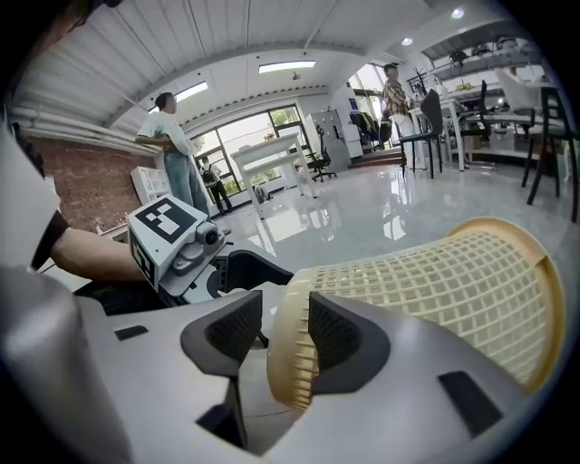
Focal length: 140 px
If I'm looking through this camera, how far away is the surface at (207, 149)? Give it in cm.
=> Around 351.3 centimeters
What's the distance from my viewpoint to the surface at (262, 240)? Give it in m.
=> Around 1.006 meters
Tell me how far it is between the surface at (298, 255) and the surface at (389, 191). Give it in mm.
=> Around 1002 millimeters
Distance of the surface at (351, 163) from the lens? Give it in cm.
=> Around 385.6 centimeters
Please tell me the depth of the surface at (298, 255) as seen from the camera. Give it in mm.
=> Around 660 millimeters
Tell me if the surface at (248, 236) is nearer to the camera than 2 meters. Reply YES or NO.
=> YES
